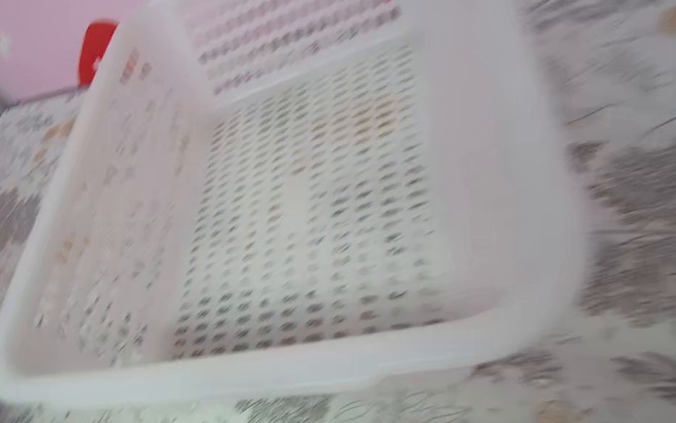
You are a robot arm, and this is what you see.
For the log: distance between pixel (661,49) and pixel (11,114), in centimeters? 76.1 cm.
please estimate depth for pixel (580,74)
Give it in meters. 0.353 m.
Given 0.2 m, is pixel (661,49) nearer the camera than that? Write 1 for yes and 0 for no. 0
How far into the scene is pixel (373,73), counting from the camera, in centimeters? 41.7 cm.
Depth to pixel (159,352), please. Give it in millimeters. 310 mm.
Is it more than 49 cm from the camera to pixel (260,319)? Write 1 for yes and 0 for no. 0
